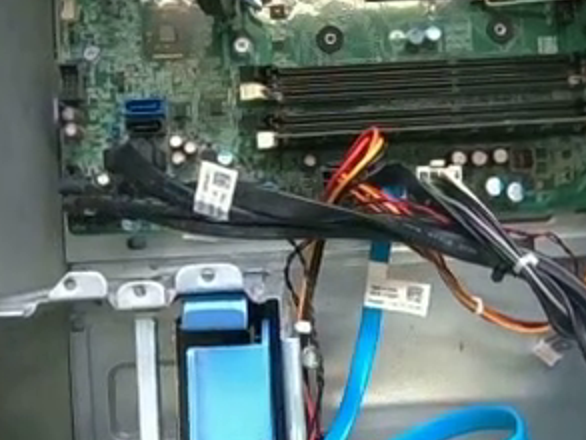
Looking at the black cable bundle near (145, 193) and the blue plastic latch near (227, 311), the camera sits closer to the blue plastic latch.
